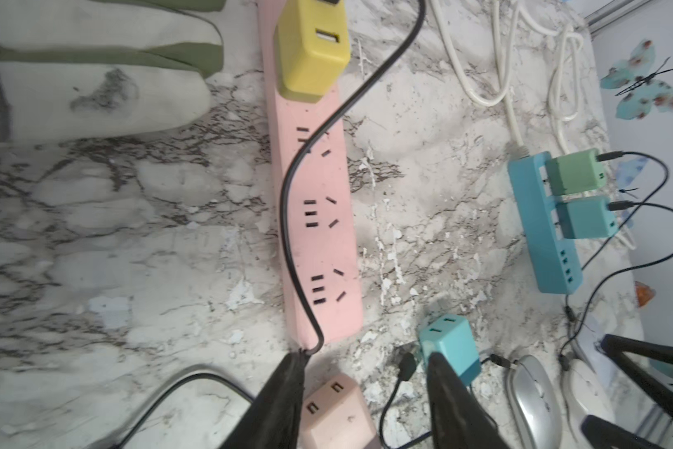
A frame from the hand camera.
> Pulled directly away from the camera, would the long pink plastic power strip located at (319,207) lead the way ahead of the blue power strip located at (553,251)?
no
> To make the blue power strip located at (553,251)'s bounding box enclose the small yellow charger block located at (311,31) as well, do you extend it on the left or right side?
left
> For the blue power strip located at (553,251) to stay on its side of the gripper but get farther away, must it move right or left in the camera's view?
right
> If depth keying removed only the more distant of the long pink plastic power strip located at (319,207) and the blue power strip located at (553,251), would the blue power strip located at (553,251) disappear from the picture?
yes
